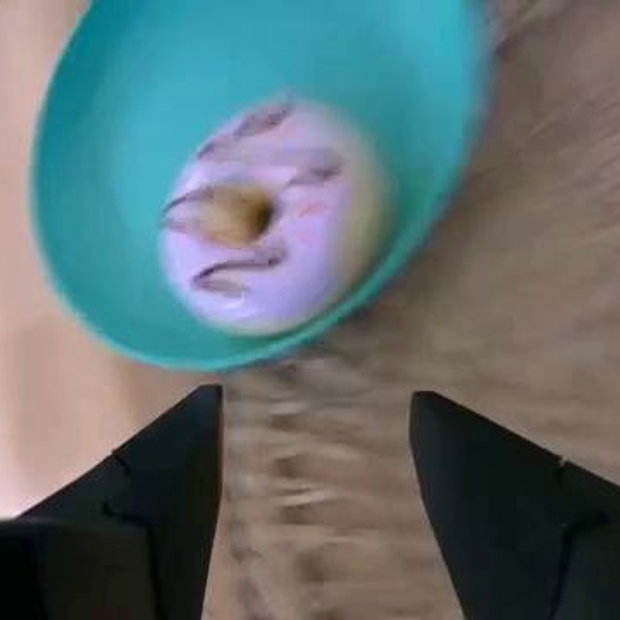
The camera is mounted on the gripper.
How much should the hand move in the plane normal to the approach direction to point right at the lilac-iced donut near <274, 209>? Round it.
1 cm left, 3 cm up
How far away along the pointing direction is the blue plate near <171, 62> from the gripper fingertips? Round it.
18 cm
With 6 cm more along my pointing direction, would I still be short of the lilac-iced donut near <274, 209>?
yes
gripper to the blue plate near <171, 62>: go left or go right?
left
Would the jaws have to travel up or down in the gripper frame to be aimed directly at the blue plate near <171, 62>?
up
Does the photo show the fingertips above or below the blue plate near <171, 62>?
below
